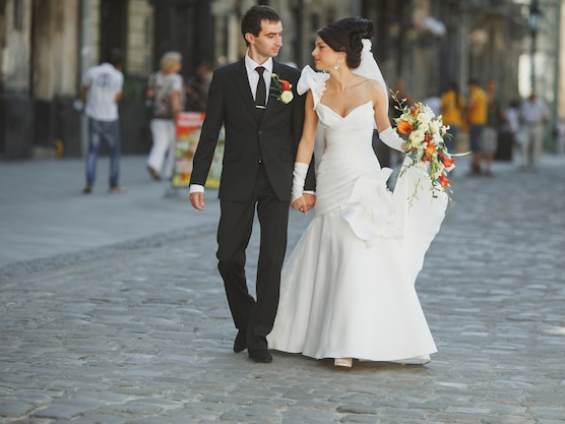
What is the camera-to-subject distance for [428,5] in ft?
175

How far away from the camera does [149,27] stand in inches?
1258

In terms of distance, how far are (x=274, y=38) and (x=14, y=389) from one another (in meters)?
2.08

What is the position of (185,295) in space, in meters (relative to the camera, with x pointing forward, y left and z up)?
(9.47, 0.63, -0.54)

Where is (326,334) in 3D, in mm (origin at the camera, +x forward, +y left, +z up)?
(6874, -207, -571)

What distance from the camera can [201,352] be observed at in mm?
7261

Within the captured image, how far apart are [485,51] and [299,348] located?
191 ft

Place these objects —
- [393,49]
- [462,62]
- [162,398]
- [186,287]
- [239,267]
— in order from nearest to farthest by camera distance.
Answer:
1. [162,398]
2. [239,267]
3. [186,287]
4. [393,49]
5. [462,62]

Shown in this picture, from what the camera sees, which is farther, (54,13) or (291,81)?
(54,13)

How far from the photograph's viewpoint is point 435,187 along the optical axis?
7.01 meters

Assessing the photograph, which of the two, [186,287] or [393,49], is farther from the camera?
[393,49]

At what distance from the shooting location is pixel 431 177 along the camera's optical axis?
6948mm

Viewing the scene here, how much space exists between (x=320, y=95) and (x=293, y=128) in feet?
0.74

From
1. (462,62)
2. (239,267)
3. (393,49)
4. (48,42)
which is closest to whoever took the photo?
(239,267)

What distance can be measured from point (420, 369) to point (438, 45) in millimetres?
50575

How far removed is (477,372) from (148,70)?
84.5 ft

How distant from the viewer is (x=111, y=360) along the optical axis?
6.90m

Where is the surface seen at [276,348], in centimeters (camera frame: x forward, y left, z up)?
(711, 3, -66)

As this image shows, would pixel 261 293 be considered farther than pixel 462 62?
No

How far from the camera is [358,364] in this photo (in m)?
7.01

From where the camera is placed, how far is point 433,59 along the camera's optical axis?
55.4 meters

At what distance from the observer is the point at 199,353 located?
7.23 m

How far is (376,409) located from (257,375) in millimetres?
887
